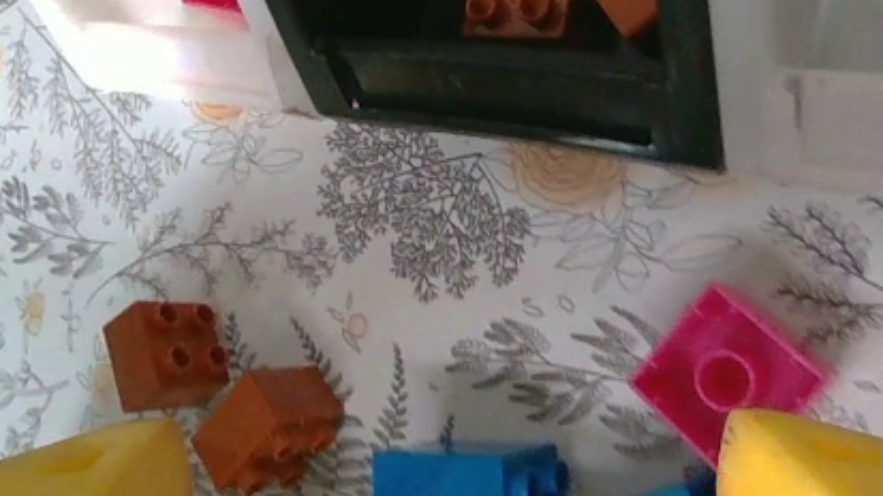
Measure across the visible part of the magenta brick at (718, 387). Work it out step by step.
Physical size ≈ 3.2 cm
Endpoints: (678, 429), (776, 327)
Size in pixels = √((776 − 678)² + (429 − 327)²) = 141 px
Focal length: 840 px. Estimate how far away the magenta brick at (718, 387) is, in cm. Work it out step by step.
Depth = focal length × physical size ÷ size in pixels = 840 × 3.2 ÷ 141 = 19.1 cm
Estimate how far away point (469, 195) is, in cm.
25.3
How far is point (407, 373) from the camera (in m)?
0.25
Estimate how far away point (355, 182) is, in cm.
27.8
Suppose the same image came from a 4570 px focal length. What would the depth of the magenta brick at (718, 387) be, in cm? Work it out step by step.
Depth = focal length × physical size ÷ size in pixels = 4570 × 3.2 ÷ 141 = 103.7 cm
